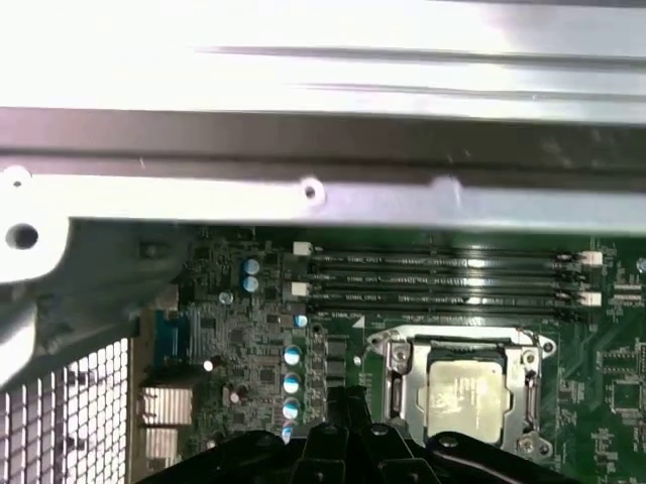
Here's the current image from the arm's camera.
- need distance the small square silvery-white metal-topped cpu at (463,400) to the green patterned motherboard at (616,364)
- about 9.0 cm
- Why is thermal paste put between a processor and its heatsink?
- To help heat transfer
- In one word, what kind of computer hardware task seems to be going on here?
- Assembly
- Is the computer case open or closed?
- The computer case is open, with its insides showing.
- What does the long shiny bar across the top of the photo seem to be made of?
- Silvery metal
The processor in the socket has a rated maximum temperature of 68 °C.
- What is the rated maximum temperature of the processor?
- The processor's rated maximum temperature is 68 °C.
